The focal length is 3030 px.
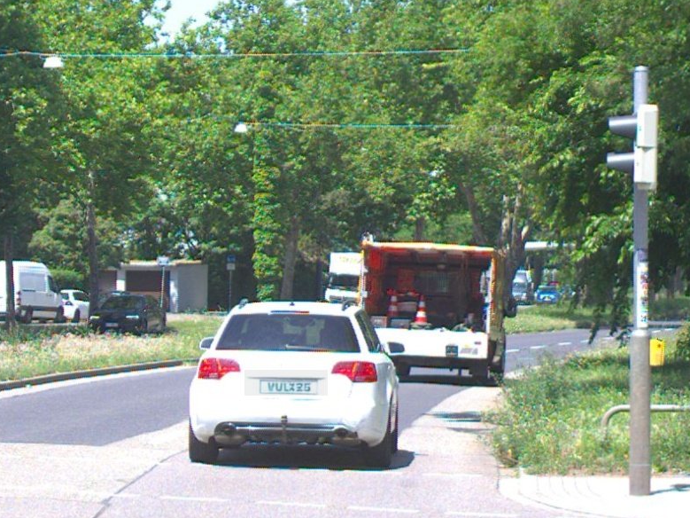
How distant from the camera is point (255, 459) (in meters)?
26.7

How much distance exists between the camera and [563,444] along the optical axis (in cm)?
2619

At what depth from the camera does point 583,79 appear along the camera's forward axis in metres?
48.7

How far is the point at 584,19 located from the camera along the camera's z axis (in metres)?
44.5

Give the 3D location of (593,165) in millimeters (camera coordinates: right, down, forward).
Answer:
(4030, -1500, 49407)

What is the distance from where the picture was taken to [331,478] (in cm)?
2426

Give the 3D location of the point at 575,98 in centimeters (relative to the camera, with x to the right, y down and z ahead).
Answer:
(367, -254, 4864)

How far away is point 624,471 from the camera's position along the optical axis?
995 inches

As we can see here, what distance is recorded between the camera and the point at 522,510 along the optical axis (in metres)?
21.8

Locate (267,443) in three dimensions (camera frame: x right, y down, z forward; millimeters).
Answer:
(-655, 1563, 25843)

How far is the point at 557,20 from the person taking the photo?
1929 inches

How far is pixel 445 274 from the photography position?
175 feet
